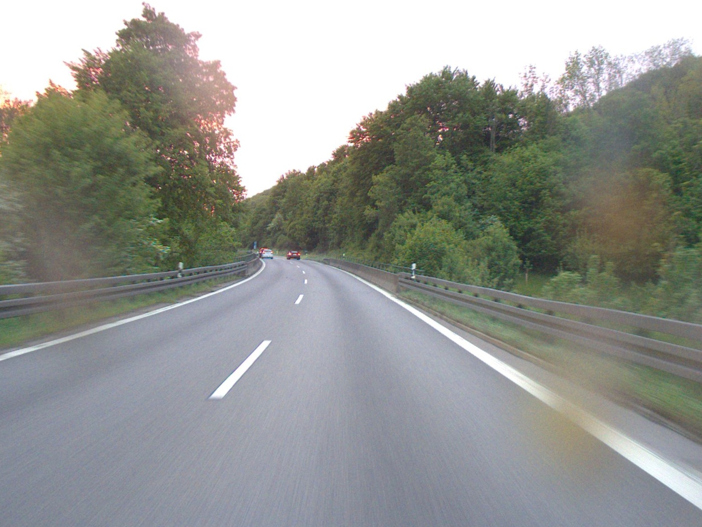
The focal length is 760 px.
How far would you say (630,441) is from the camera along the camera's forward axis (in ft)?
21.6

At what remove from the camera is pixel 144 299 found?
24.8 m

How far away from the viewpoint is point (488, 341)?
1517 centimetres

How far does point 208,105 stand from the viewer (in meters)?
56.8

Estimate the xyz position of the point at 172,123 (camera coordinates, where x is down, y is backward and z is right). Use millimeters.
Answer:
(-8779, -50277, -11749)

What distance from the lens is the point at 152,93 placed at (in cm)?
4910

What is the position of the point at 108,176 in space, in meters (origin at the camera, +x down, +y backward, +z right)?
(-2.90, -26.67, -8.48)

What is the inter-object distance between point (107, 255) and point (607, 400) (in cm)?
2024

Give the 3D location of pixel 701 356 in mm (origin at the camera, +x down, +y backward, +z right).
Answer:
(883, -7461, 3507)

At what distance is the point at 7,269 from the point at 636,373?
58.6ft

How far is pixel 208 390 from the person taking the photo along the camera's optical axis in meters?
9.18

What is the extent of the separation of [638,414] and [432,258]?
5874 cm

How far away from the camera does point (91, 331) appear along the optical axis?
1627cm

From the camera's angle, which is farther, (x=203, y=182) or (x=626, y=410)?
(x=203, y=182)

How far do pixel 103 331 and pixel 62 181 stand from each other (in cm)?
1069

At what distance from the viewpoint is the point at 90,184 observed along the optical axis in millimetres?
24228

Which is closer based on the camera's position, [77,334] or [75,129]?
[77,334]

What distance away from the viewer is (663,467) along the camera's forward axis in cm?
567

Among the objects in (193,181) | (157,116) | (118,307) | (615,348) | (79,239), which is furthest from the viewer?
(157,116)

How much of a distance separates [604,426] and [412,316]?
14.3 m

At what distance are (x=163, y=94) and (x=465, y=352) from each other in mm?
42980

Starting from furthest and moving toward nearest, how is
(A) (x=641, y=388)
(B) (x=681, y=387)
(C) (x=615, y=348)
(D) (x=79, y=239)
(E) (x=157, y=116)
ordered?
(E) (x=157, y=116)
(D) (x=79, y=239)
(C) (x=615, y=348)
(A) (x=641, y=388)
(B) (x=681, y=387)

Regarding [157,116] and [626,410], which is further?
[157,116]
